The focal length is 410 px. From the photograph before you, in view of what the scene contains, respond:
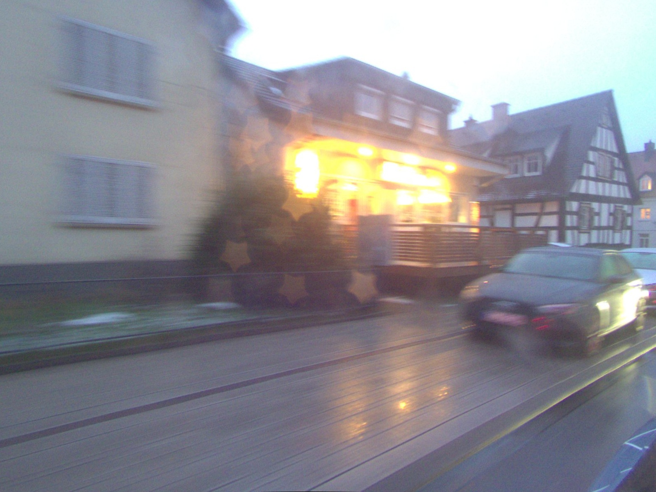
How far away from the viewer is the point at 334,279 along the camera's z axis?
25.0 feet

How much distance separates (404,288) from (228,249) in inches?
223

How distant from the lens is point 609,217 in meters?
21.2

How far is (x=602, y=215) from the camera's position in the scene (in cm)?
2068

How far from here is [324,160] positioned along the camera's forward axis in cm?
1129

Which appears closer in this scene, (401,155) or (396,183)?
(401,155)

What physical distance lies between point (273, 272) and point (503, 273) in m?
3.69

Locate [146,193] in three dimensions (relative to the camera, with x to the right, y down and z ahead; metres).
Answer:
(-3.80, -1.05, 8.34)

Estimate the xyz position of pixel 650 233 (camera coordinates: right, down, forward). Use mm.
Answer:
(33792, -1301, 44256)

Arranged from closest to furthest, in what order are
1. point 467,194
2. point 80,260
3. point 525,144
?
point 80,260
point 467,194
point 525,144

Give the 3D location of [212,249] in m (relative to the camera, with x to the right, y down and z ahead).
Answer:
(-2.19, 0.06, 7.62)

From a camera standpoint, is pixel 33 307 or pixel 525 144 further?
pixel 525 144

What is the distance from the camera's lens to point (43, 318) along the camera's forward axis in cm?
546

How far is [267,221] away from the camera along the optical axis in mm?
7466

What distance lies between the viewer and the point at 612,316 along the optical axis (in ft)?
19.6

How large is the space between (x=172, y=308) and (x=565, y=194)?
58.0ft

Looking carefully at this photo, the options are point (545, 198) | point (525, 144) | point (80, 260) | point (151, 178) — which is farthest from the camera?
point (525, 144)

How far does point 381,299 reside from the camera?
30.8ft

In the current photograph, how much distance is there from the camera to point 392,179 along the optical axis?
1284 cm

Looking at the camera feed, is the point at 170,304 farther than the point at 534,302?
Yes

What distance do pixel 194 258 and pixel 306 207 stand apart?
2.35m

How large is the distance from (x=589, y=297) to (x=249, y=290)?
508cm

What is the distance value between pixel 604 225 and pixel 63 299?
76.3ft
